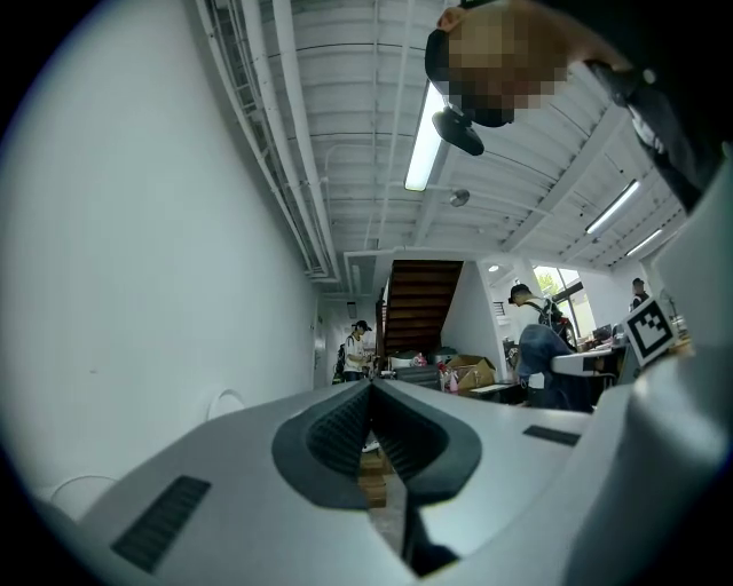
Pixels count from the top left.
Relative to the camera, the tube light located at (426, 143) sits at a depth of 0.9 m.
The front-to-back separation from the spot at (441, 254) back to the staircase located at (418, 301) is 0.8 m.
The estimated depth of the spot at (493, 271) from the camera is 2.7 m.
